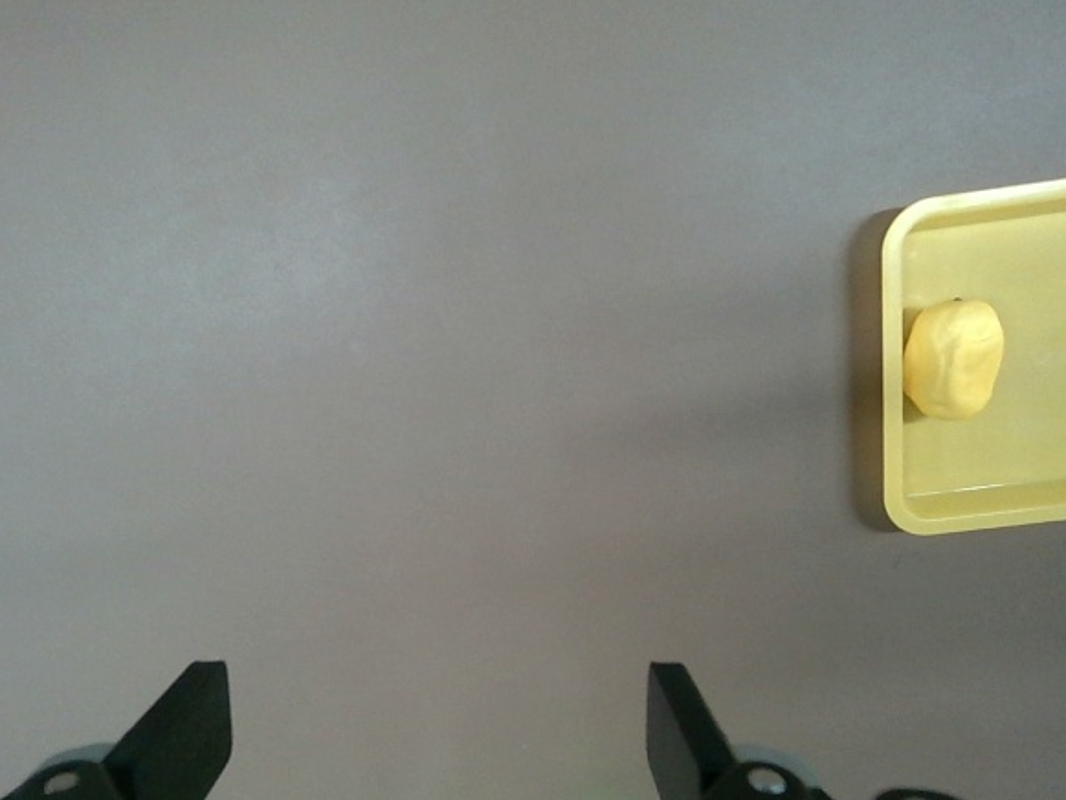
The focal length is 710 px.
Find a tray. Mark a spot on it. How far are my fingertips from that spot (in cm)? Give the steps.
Where the fingertips would meet: pixel (439, 709), depth ≈ 16.4 cm
Tray: pixel (986, 470), depth ≈ 57.6 cm
Ahead = object depth - fingertip depth = 57.6 - 16.4 = 41.2 cm
Right of the fingertips ≈ 42.1 cm
Down from the fingertips ≈ -3.8 cm
Distance = sqrt(ahead^2 + right^2 + down^2) = sqrt(41.2^2 + 42.1^2 + (-3.8)^2) = 59.0 cm
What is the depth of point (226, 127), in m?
0.55
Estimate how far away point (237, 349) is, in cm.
59.0
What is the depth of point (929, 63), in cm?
51.2
